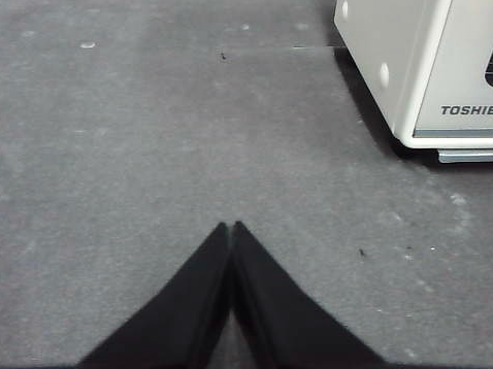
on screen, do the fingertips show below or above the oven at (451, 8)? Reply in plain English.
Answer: The fingertips appear below the oven at (451, 8) in the picture.
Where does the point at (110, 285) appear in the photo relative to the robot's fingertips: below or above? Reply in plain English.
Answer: The point at (110, 285) appears below the robot's fingertips in the photo.
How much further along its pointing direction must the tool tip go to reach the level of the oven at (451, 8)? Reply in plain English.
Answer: Approximately 15.0 centimeters.
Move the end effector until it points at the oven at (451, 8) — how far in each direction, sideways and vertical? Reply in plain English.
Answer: 11.6 centimeters right and 4.0 centimeters up should do it.
